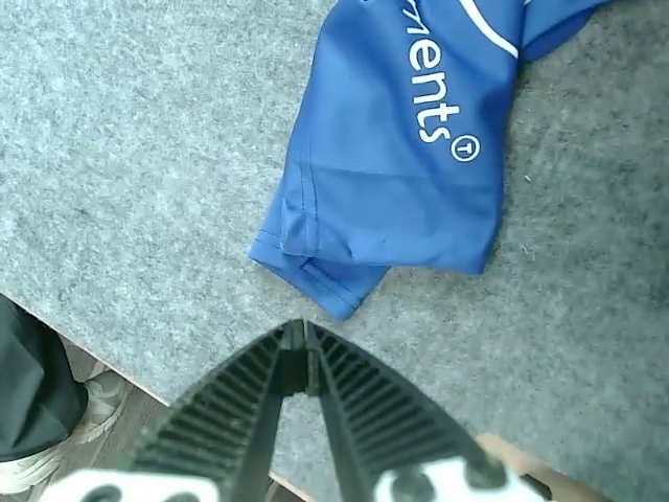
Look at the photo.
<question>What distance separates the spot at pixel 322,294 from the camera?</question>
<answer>roughly 261 mm</answer>
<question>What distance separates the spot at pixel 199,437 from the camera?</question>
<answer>roughly 87 mm</answer>
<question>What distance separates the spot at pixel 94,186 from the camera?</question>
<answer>roughly 295 mm</answer>
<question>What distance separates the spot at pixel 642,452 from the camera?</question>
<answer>roughly 238 mm</answer>
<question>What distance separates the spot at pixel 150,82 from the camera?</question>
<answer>roughly 282 mm</answer>
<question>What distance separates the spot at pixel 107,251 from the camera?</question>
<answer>roughly 296 mm</answer>
